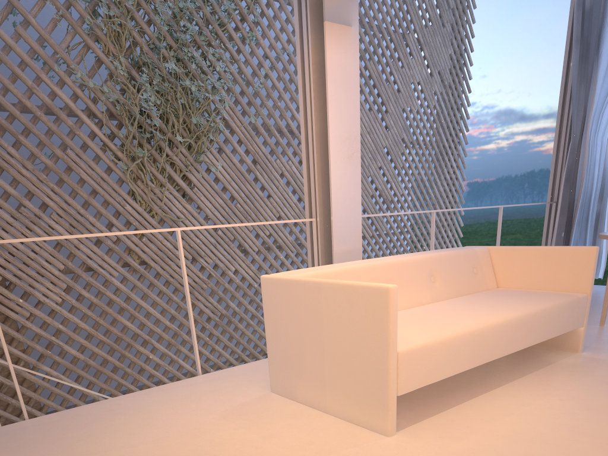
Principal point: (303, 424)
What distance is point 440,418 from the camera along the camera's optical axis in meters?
1.24

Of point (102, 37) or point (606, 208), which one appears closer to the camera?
point (102, 37)

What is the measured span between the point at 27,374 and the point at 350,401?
2145 mm

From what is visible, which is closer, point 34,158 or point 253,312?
point 34,158

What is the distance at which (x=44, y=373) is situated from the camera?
4.08 metres

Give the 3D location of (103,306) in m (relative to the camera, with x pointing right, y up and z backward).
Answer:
(-1.16, 0.68, -2.83)

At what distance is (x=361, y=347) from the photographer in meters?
1.14

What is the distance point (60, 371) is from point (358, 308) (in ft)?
12.3

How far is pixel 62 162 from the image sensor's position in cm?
375

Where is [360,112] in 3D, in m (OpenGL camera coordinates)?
(0.45, 2.48, -3.88)

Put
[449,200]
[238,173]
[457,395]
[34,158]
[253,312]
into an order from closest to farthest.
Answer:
[457,395], [34,158], [238,173], [253,312], [449,200]

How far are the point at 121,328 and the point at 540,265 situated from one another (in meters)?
3.63

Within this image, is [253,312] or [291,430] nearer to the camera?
[291,430]

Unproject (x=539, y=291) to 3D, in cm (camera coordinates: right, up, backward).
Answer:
(81, 46, -168)

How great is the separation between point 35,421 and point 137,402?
0.28 metres

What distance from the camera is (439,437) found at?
1.14 m

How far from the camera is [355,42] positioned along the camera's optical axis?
1.66m

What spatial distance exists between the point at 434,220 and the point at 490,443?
5.12 feet

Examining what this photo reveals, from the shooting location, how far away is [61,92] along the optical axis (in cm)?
244

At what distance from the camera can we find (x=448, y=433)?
115 cm

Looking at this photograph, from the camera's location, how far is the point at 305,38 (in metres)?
1.65

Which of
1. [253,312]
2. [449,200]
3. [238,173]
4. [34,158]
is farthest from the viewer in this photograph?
[449,200]

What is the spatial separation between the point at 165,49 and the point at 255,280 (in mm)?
1408
